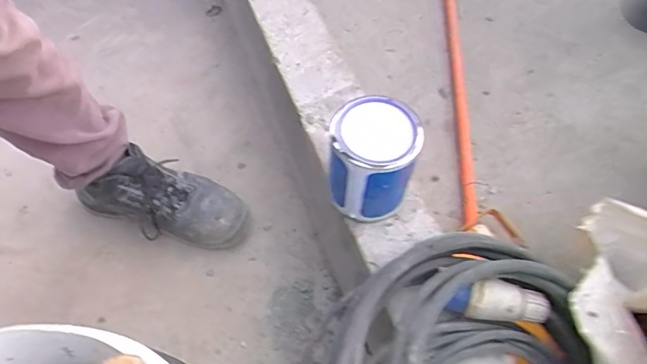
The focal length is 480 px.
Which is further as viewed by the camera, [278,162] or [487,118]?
[487,118]

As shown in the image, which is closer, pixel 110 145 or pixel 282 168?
pixel 110 145

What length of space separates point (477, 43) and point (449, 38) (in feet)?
0.35

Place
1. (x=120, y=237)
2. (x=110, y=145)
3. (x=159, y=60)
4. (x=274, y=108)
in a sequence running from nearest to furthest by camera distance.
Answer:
(x=110, y=145) < (x=120, y=237) < (x=274, y=108) < (x=159, y=60)

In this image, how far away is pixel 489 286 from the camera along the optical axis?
510 mm

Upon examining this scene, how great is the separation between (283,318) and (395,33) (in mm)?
649

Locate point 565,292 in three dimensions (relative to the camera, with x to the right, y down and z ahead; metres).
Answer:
(0.258, 0.118, 0.509)

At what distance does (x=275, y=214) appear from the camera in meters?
0.83

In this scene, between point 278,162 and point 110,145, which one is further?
point 278,162

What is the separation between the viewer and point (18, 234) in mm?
810

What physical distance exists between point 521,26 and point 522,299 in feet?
2.39

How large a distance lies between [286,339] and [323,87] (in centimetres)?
38.3

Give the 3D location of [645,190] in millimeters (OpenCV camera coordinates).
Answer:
(562, 15, 833)

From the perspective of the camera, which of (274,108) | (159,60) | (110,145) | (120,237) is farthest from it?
(159,60)

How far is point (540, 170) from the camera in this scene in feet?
2.88

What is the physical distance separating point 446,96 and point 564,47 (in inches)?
11.70

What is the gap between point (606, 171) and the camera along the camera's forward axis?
873 millimetres

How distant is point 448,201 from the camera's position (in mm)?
851

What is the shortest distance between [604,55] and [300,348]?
0.87m

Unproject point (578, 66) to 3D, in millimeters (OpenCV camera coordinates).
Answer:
(528, -238, 986)

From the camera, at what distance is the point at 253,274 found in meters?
0.78

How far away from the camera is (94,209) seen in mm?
815

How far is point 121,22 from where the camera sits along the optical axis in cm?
110.9
